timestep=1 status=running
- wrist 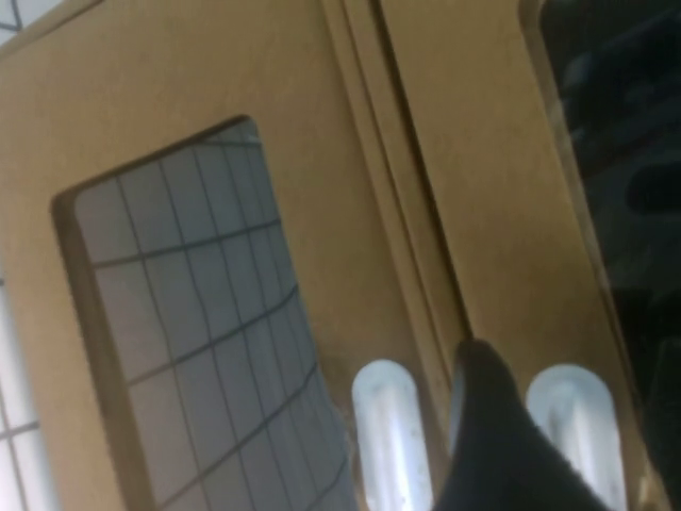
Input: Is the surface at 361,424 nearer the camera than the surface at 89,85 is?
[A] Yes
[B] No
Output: A
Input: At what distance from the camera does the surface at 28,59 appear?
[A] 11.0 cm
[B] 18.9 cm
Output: B
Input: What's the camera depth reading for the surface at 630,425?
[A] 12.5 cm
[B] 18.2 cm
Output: A
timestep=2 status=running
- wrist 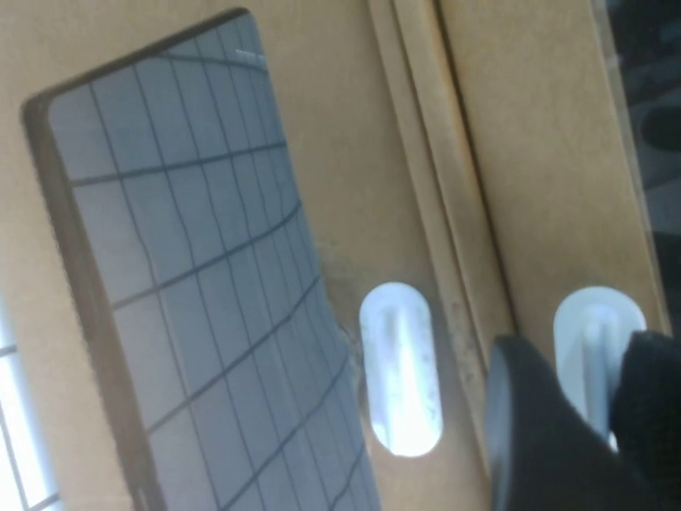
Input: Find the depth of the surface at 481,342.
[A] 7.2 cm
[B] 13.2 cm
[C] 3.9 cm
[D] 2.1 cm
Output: B
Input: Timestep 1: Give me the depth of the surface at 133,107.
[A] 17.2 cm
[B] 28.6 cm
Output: A
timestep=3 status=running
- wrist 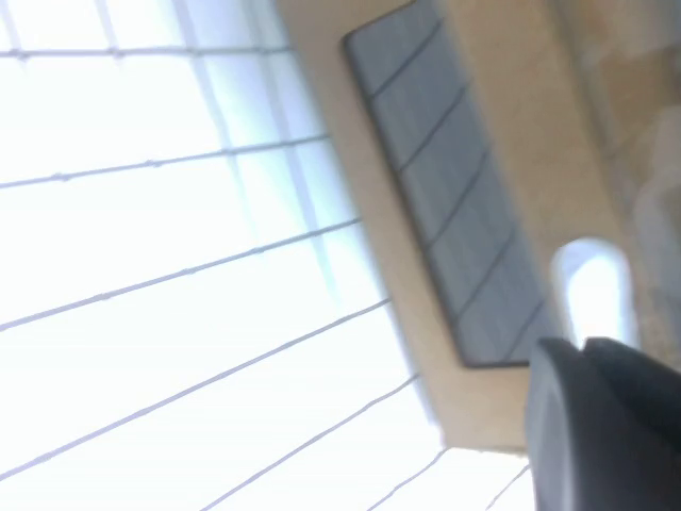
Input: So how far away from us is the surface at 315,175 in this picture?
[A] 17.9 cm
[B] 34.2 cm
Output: B
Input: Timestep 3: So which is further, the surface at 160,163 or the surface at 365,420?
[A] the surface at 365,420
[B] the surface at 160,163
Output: A
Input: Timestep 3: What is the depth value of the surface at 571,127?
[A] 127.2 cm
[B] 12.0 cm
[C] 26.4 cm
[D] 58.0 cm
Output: C
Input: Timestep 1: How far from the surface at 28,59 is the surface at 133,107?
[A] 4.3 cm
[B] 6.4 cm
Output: A
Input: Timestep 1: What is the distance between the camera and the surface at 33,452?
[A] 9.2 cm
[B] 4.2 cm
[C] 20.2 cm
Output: C
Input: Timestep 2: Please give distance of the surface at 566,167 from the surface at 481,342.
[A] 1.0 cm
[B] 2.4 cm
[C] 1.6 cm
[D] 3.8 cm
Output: D
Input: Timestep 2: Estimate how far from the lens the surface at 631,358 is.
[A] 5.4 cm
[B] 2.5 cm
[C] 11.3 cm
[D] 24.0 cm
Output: C
